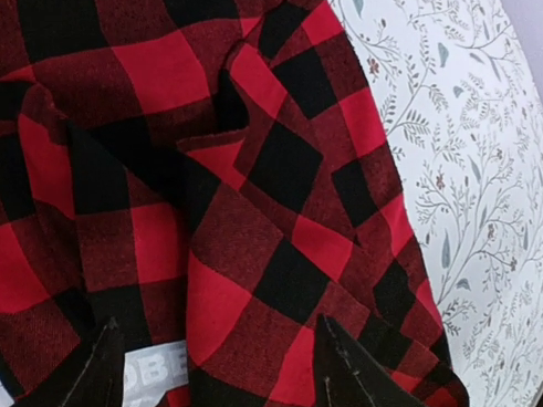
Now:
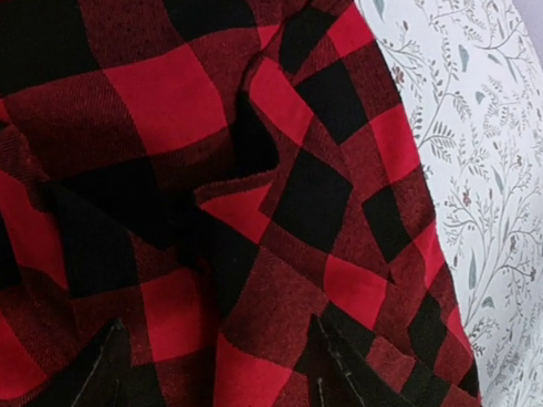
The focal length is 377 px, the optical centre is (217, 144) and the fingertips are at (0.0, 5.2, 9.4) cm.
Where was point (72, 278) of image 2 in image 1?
[77, 198]
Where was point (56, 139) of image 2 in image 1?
[72, 98]
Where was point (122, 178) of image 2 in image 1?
[122, 132]
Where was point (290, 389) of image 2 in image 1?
[250, 313]
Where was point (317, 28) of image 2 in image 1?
[293, 20]
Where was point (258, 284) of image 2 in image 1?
[219, 209]
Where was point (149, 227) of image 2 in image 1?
[142, 172]
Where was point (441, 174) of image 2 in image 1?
[414, 157]
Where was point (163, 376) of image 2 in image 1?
[146, 299]
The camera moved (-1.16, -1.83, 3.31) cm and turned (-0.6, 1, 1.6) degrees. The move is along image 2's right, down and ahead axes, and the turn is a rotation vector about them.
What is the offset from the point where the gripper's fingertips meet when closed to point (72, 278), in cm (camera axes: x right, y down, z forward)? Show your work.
Match in image 1: (77, 198)
Lens distortion: too large to triangulate
Depth by eye ≈ 9.9 cm
Right of the camera ≈ -4.2 cm
Down from the camera ≈ 3.9 cm
From the fingertips = (right, down, depth) − fingertips = (-4.2, 3.9, 9.9) − (0.0, 5.2, 9.4) = (-4.2, -1.3, 0.5) cm
Would the fingertips close on that exact spot? maybe
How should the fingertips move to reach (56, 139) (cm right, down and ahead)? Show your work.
Match in image 1: (72, 98)
Lens distortion: too large to triangulate
Depth by eye ≈ 12.0 cm
Right of the camera ≈ -5.4 cm
Down from the camera ≈ -0.1 cm
From the fingertips = (right, down, depth) − fingertips = (-5.4, -0.1, 12.0) − (0.0, 5.2, 9.4) = (-5.4, -5.3, 2.6) cm
Would the fingertips close on that exact spot? no
